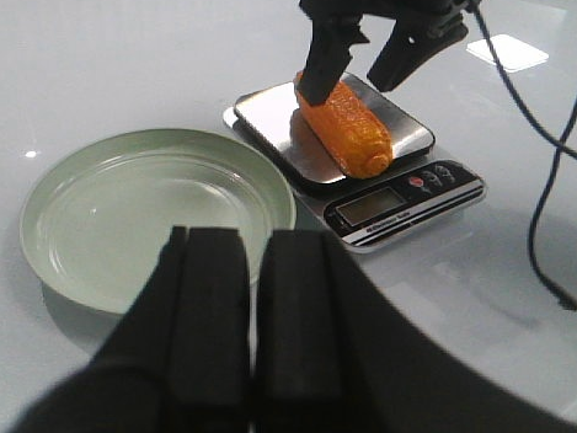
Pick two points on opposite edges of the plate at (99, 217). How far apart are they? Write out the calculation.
Real span ≈ 19.5 cm
Opposite edges: (22, 247), (286, 185)
Span in the image = √((286 − 22)² + (247 − 185)²) = 271 px
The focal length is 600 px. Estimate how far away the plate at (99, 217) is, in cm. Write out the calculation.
Depth = focal length × real span ÷ span in the image = 600 × 19.5 ÷ 271 = 43.2 cm
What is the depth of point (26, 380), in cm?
35.9
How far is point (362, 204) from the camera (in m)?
0.462
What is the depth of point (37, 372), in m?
0.363
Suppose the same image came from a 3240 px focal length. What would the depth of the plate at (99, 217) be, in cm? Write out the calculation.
Depth = focal length × real span ÷ span in the image = 3240 × 19.5 ÷ 271 = 233.1 cm
